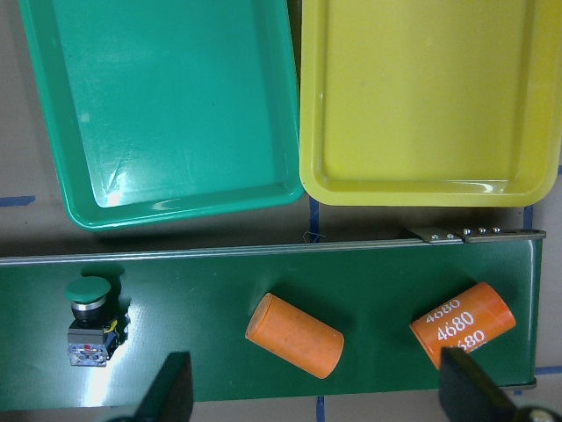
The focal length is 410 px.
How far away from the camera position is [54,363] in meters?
0.39

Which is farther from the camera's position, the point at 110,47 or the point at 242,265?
the point at 110,47

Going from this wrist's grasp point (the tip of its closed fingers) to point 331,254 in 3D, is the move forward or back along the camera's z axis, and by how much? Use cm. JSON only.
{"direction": "forward", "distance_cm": 22.1}

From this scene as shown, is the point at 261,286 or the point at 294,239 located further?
the point at 294,239

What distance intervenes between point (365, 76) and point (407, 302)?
0.23 metres

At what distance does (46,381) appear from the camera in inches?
15.61

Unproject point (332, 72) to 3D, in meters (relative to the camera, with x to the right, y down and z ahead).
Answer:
(0.050, -0.141, 0.416)

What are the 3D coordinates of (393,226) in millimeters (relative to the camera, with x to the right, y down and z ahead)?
(122, 17, 449)

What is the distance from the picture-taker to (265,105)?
421mm

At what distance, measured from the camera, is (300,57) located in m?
0.41

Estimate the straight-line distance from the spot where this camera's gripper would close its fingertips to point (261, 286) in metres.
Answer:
0.23

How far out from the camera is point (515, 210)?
448 millimetres

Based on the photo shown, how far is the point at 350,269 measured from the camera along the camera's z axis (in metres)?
0.38

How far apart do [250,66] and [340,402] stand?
393 mm

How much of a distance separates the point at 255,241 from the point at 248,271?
0.07 m

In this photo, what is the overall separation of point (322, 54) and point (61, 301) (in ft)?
1.13

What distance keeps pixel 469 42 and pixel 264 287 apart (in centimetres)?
32.0

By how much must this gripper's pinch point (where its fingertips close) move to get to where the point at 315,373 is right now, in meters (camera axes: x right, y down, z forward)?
(0.019, 0.092, 0.216)

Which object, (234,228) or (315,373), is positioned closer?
(315,373)

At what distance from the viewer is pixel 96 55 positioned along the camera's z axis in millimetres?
409

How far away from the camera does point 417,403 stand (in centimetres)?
48.6

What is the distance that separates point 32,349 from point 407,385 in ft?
1.20

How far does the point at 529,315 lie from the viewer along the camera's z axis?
393 millimetres

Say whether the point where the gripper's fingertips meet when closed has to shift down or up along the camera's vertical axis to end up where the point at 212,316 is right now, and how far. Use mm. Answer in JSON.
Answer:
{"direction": "down", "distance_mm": 42}

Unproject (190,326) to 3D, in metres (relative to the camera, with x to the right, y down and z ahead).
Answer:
(-0.088, 0.110, 0.390)
